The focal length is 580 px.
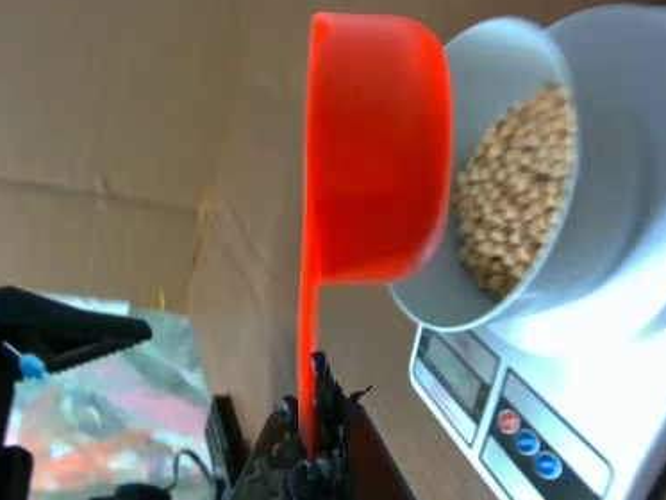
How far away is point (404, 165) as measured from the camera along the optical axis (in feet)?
0.320

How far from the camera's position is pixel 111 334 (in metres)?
0.302

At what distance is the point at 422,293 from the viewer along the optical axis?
0.839 ft

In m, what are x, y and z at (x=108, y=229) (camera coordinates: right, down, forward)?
(-0.387, -0.035, 0.977)

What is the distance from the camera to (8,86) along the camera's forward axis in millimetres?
841

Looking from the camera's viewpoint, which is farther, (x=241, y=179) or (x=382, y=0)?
(x=241, y=179)

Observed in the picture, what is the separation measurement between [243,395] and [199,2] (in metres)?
0.599

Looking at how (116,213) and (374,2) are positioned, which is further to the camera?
(116,213)

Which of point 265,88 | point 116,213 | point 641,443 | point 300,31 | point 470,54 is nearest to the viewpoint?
point 641,443

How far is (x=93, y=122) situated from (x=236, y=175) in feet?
0.845

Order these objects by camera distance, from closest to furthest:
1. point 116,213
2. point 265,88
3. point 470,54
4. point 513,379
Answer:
point 470,54 → point 513,379 → point 265,88 → point 116,213

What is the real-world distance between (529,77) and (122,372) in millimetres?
1039

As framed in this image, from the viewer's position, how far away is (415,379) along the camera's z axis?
35.7 centimetres

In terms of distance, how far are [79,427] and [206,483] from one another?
604 millimetres

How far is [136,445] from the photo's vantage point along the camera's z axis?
1.176 meters

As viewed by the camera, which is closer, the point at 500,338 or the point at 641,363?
the point at 641,363

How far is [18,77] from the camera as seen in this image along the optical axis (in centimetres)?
84.0

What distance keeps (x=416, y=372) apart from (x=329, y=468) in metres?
0.284

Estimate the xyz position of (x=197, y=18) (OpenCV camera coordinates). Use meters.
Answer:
(-0.213, -0.362, 0.893)

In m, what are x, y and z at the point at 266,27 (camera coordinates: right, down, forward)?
(-0.094, -0.313, 0.810)

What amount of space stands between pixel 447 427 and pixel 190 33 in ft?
2.555

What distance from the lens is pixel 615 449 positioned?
22.1 centimetres

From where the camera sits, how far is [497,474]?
0.284m
